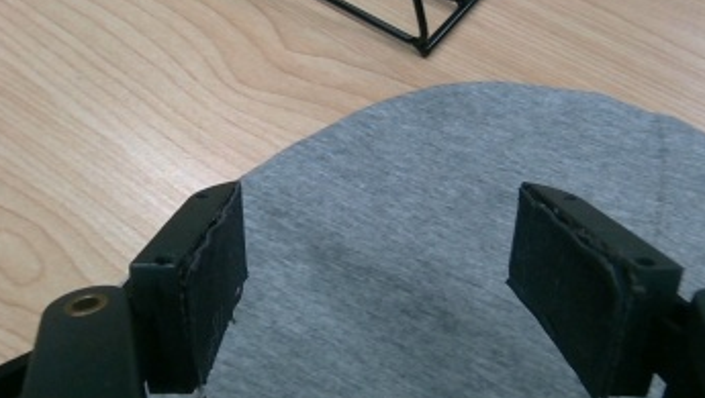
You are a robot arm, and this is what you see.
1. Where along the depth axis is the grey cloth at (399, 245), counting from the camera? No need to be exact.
Approx. 14 centimetres
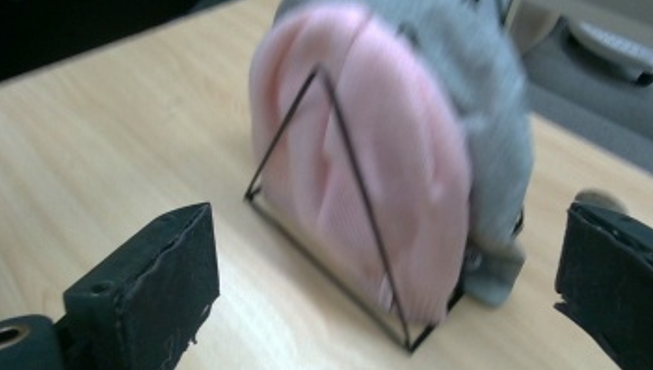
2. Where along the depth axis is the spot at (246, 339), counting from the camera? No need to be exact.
Approx. 28 centimetres
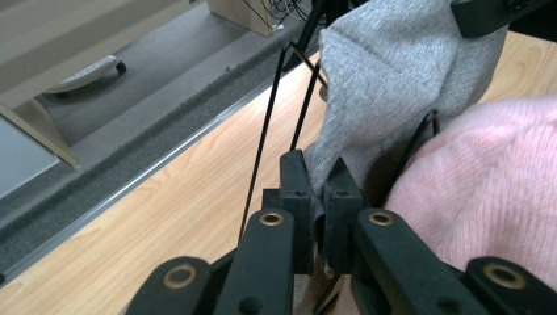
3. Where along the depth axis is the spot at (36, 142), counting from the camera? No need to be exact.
Approx. 105 centimetres
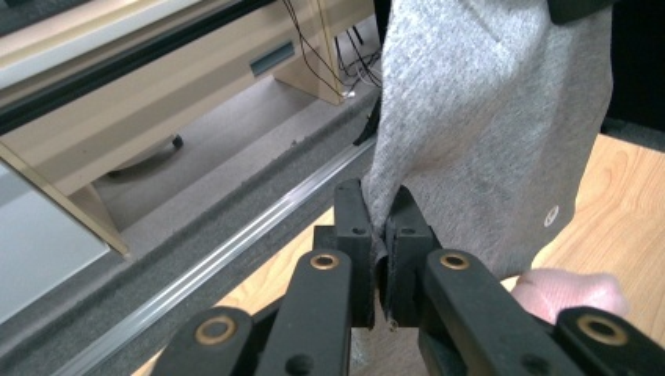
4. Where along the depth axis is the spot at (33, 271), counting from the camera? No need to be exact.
Approx. 109 centimetres
